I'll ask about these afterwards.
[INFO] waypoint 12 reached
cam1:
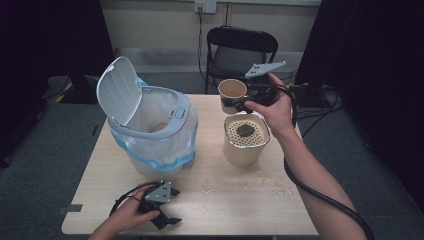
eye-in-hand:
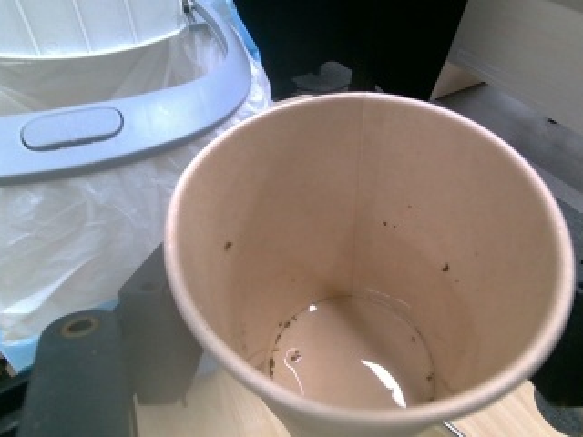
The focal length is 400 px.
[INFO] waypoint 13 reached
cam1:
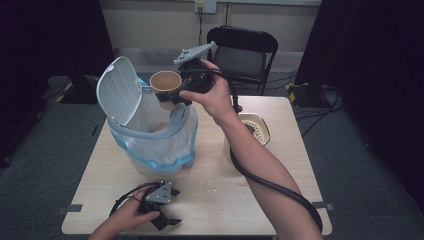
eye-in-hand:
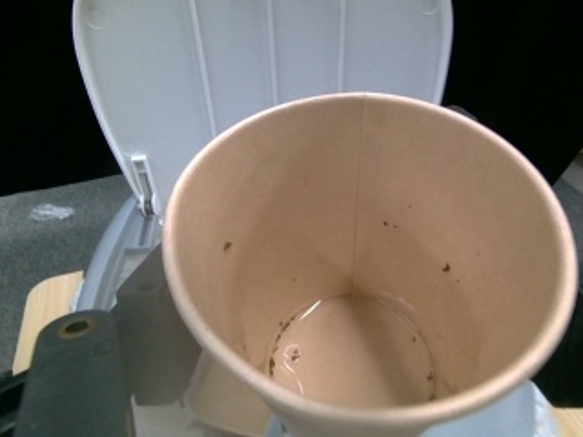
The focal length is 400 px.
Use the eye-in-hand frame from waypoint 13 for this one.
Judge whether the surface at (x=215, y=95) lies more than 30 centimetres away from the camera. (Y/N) N
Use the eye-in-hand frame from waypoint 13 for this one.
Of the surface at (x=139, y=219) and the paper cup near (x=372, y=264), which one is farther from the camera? The surface at (x=139, y=219)
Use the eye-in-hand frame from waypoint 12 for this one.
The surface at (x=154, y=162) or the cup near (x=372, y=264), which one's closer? The cup near (x=372, y=264)
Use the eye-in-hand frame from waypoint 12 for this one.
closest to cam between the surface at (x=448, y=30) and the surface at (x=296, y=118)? The surface at (x=296, y=118)
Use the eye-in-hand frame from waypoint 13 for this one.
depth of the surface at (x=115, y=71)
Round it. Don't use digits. Eighteen centimetres
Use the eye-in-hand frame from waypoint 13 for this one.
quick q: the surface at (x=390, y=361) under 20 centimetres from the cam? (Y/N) Y
